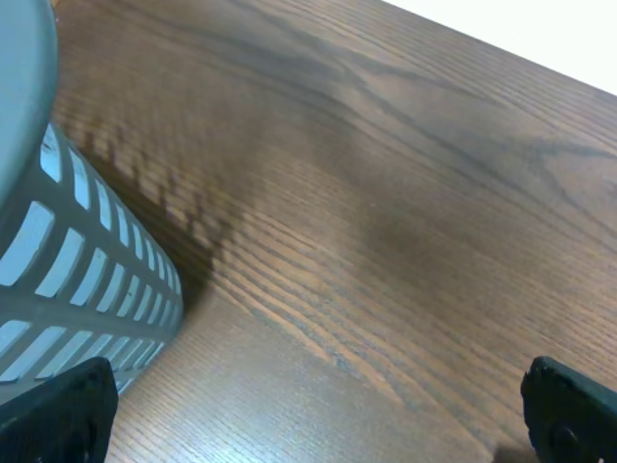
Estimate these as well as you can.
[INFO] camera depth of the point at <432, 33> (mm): 438
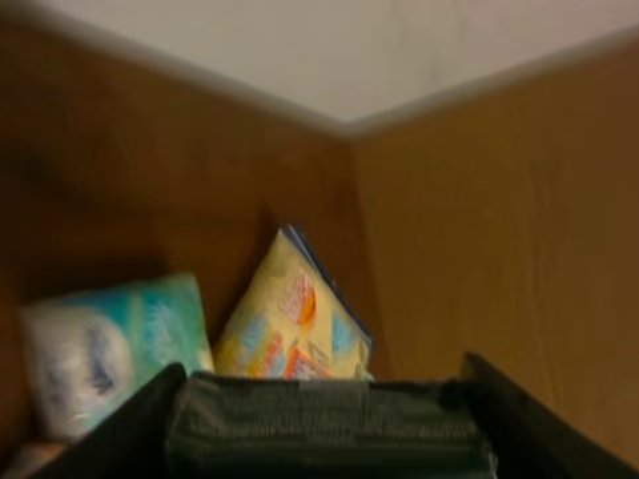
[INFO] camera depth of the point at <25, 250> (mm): 180
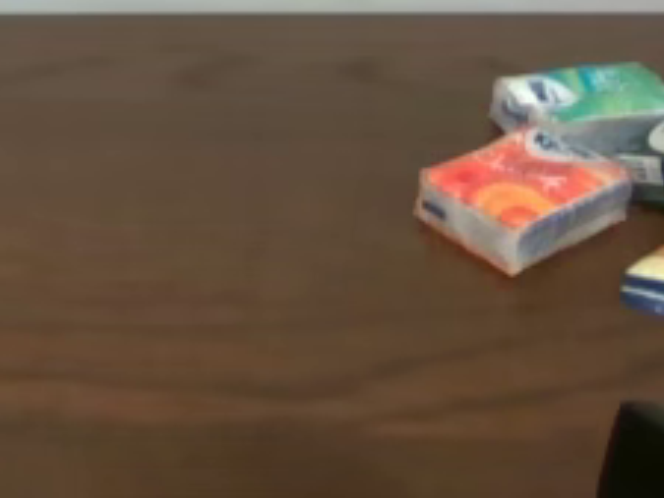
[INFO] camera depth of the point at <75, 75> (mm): 523
